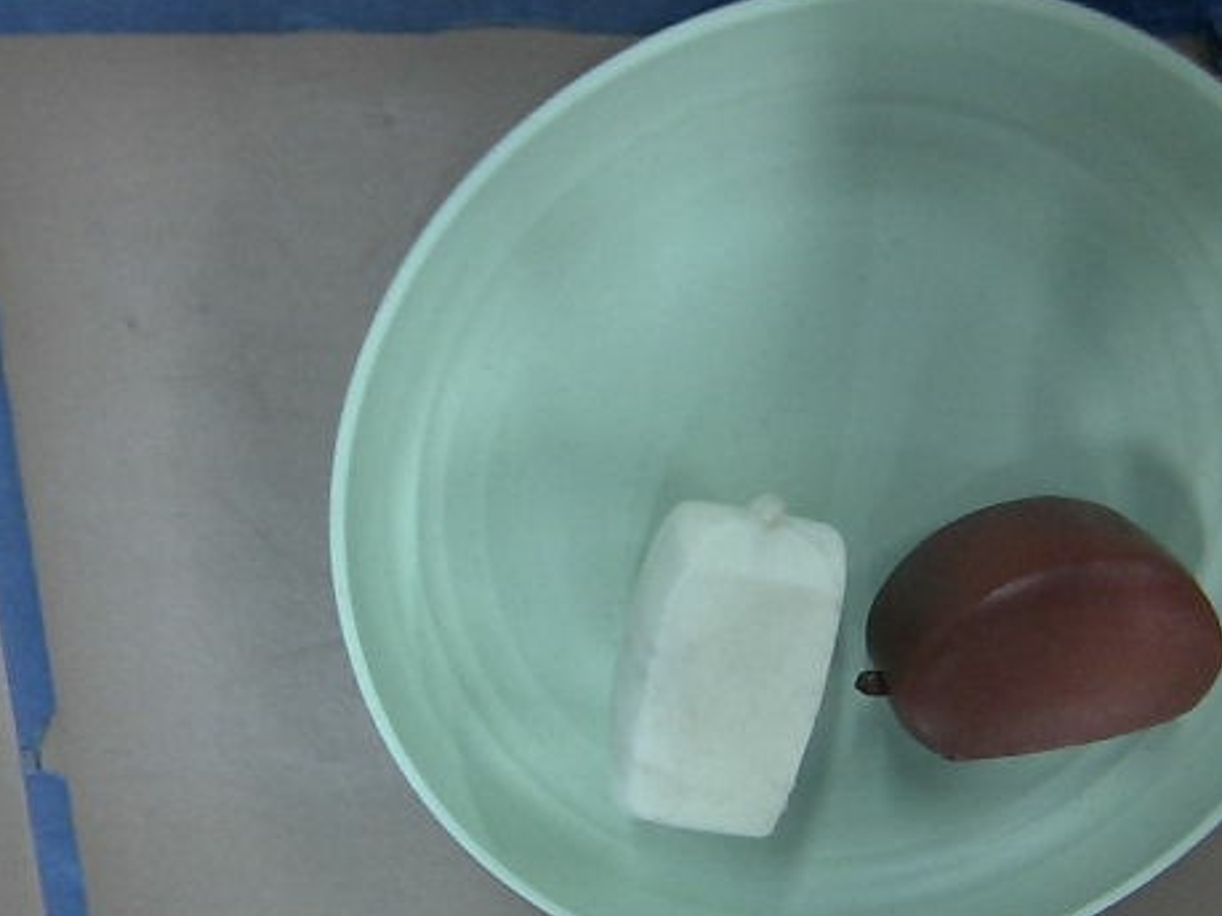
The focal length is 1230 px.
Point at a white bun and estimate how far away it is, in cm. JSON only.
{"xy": [733, 664], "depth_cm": 22.2}
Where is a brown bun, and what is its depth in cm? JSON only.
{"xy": [1047, 629], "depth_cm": 22.7}
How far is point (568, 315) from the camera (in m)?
0.24
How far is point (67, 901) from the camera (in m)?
0.29
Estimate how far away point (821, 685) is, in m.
0.22
